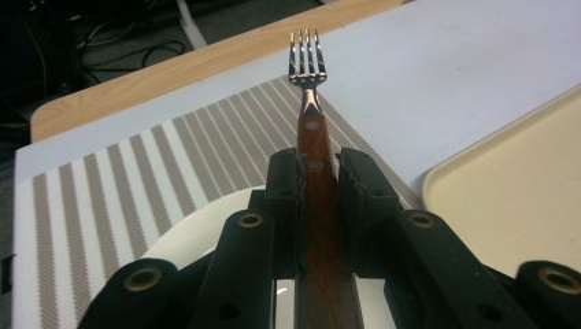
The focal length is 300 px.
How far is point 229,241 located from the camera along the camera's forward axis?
65mm

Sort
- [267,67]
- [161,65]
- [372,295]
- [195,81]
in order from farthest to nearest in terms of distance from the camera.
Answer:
[161,65], [195,81], [267,67], [372,295]

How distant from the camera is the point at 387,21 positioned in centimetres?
39.2

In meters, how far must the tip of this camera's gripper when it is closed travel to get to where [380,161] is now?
0.17

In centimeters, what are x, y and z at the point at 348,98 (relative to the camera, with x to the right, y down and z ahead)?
(6.3, -7.0, 31.3)

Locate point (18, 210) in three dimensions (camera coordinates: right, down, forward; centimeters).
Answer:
(-23.6, 4.0, 25.6)

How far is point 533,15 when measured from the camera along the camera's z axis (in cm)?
38.1

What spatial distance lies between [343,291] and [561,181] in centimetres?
26.3

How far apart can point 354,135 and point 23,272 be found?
0.29 meters

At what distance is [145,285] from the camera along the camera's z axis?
0.06 m

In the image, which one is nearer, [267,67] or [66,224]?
[66,224]

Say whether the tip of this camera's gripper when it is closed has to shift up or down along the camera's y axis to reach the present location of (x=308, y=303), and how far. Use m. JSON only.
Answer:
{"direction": "down", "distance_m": 0.029}

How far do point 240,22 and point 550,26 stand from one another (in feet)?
4.75

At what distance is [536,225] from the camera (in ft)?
0.72

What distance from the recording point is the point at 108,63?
141.9 cm

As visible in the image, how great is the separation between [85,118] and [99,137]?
74 millimetres

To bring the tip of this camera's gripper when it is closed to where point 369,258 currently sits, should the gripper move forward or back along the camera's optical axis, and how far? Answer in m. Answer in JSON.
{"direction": "back", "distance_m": 0.032}

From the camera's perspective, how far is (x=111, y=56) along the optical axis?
4.759 ft

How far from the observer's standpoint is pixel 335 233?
9.1 centimetres

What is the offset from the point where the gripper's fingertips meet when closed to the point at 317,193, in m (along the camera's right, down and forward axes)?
(-0.001, 0.004, -0.009)

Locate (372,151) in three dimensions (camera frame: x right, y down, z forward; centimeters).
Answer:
(7.6, -1.2, 27.1)

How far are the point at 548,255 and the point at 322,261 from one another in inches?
8.42

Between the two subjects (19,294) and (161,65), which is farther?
(161,65)

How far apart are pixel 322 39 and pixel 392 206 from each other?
1.129ft

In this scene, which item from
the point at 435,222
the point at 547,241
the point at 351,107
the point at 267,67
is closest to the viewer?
the point at 435,222

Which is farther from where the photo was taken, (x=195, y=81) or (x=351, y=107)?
(x=195, y=81)

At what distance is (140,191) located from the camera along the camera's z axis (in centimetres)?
26.1
